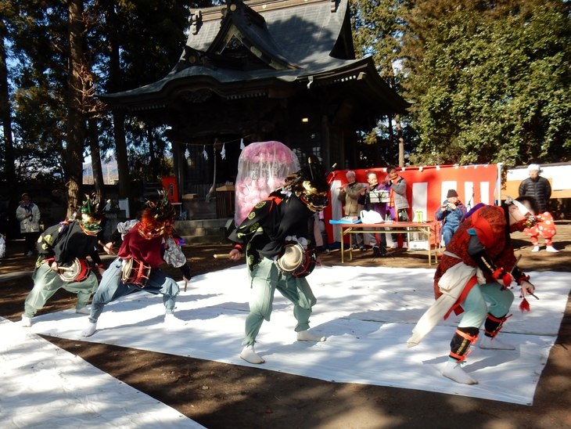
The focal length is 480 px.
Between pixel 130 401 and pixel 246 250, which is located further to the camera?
pixel 246 250

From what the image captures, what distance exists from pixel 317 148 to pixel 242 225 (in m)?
11.9

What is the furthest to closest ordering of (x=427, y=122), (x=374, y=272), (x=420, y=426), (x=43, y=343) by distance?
(x=427, y=122), (x=374, y=272), (x=43, y=343), (x=420, y=426)

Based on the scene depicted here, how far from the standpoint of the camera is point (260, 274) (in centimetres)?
425

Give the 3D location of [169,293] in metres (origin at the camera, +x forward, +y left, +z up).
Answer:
(5.37, 1.31, -0.89)

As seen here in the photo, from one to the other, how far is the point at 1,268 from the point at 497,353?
36.0ft

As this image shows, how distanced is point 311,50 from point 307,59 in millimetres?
748

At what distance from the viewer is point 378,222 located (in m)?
8.94

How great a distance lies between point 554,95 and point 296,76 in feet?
28.2

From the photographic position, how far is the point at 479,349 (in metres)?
4.23

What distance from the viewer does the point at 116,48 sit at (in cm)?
2059

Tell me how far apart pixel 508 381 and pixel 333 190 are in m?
8.10

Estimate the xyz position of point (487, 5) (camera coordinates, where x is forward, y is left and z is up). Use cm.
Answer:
(1908, -809, 837)

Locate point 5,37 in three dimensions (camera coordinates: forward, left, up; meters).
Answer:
(19.31, 11.32, 7.14)

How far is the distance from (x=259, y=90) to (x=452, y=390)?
11468 millimetres

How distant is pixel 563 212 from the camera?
717 inches

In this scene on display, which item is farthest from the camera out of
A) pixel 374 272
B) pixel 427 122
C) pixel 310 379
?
pixel 427 122

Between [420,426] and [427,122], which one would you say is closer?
[420,426]

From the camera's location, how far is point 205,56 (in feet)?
49.2

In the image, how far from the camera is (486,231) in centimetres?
343

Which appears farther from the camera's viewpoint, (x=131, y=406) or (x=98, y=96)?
(x=98, y=96)

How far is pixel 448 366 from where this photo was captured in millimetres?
3584

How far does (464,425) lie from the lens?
295 cm
